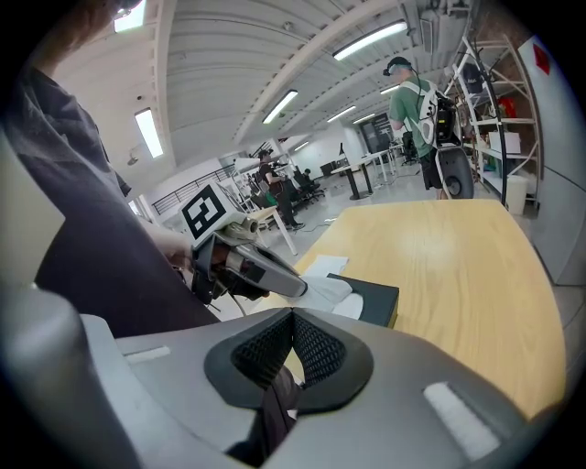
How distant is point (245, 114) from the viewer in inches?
99.82

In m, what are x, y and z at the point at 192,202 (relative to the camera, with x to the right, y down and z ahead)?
(-0.124, -0.045, 0.149)

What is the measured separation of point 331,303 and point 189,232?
0.656ft

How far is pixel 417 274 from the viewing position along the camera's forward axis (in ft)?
0.676

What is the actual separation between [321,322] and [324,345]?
0.046 feet

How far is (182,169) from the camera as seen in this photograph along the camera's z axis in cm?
292.3

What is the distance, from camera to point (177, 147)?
2.231 metres

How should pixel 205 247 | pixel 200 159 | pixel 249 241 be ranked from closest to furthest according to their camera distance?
1. pixel 205 247
2. pixel 249 241
3. pixel 200 159

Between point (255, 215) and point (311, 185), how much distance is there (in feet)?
10.511

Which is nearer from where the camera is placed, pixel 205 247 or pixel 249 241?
pixel 205 247

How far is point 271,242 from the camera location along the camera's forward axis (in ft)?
9.548

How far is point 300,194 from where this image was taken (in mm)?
4278

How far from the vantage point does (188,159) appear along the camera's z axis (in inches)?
116.46

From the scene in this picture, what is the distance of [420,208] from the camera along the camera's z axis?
35.6 cm

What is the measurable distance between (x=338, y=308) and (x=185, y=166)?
14.892 feet

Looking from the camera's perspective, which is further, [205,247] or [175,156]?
[175,156]

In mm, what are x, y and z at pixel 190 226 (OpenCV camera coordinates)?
(-122, -15, 145)

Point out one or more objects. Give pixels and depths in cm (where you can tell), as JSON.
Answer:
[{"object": "black tissue box", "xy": [382, 299], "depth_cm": 14.7}, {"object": "white tissue", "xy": [341, 294], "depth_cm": 17.5}, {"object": "person", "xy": [412, 100]}]
